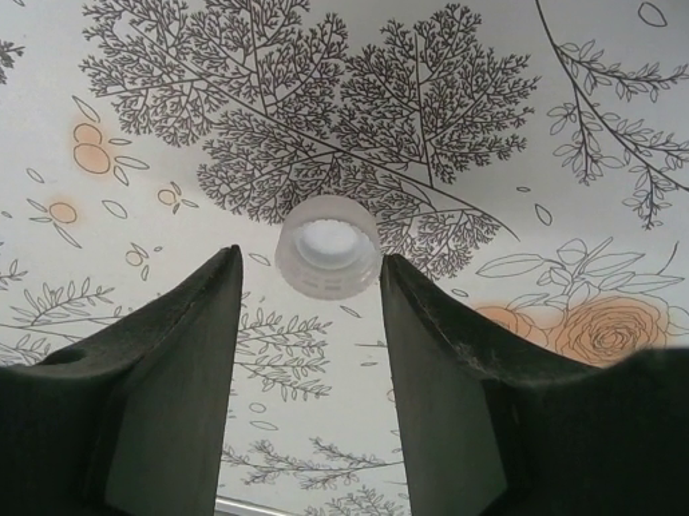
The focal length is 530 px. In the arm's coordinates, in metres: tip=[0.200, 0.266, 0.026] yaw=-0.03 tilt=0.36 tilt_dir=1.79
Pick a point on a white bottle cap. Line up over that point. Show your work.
White bottle cap: pixel (328, 251)
Where the gripper would land: (311, 258)
Offset right in the image ≈ 0.005 m
Offset up in the image ≈ 0.001 m
Image right, in the arm's axes = (cos(yaw), sin(yaw)) = (cos(-0.03), sin(-0.03)) = (1.000, -0.030)
Image up, in the arm's axes = (-sin(yaw), cos(yaw)) = (0.030, 1.000)
Move = offset right × image right + offset up × image up = 0.005 × (1.000, -0.030) + 0.001 × (0.030, 1.000) = (0.005, 0.001) m
Target = tip + move = (0.200, 0.266) + (0.005, 0.001) = (0.205, 0.267) m
Distance to move = √(0.005² + 0.001²) = 0.005 m
Lined up to begin with (within 0.02 m)? 0.005 < 0.02, so yes
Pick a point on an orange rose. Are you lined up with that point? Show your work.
Orange rose: pixel (523, 321)
Where the gripper would land: (311, 258)
Offset right in the image ≈ 0.070 m
Offset up in the image ≈ -0.036 m
Image right, in the arm's axes = (cos(yaw), sin(yaw)) = (cos(-0.03), sin(-0.03)) = (1.000, -0.030)
Image up, in the arm's axes = (-sin(yaw), cos(yaw)) = (0.030, 1.000)
Move = offset right × image right + offset up × image up = 0.070 × (1.000, -0.030) + (-0.036) × (0.030, 1.000) = (0.069, -0.038) m
Target = tip + move = (0.200, 0.266) + (0.069, -0.038) = (0.269, 0.228) m
Distance to move = √(0.069² + (-0.038)²) = 0.079 m
Lined up (within 0.02 m)? 0.079 ≥ 0.02, so no
